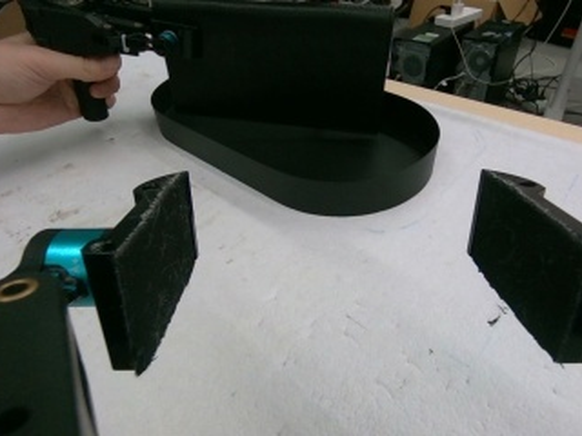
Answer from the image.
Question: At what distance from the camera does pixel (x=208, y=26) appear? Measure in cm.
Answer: The depth is 33.1 centimetres.

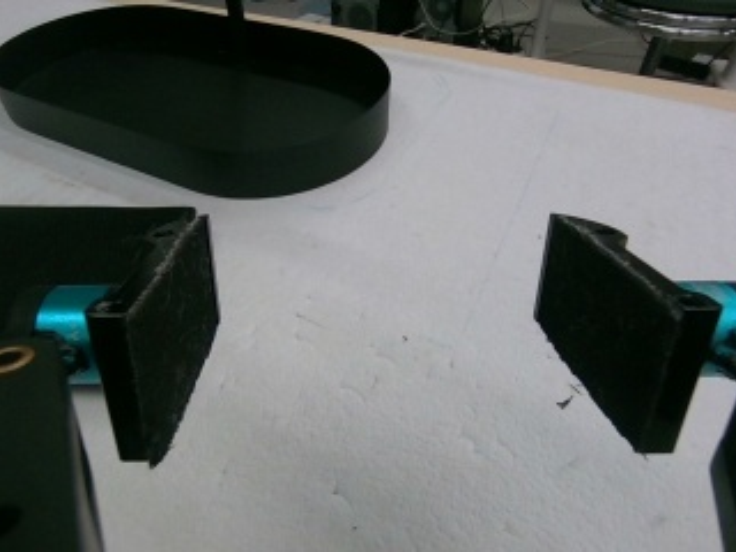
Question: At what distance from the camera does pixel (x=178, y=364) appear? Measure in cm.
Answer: The depth is 8.9 centimetres.

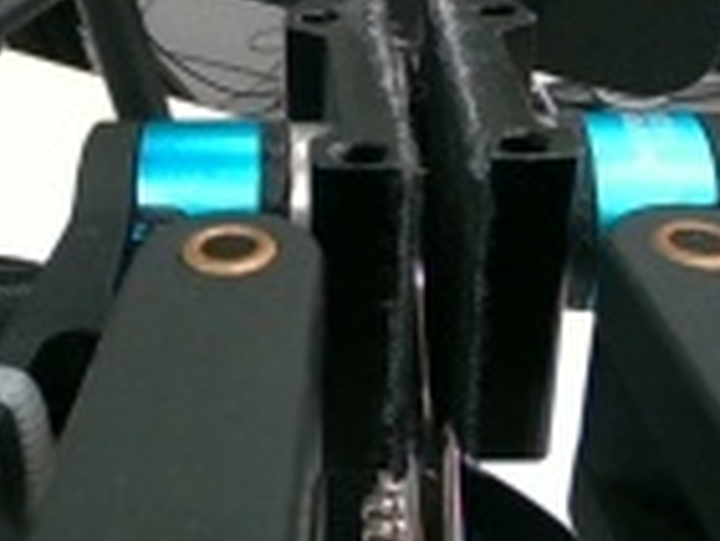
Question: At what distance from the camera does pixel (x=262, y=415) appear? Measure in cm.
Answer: The depth is 6.2 centimetres.

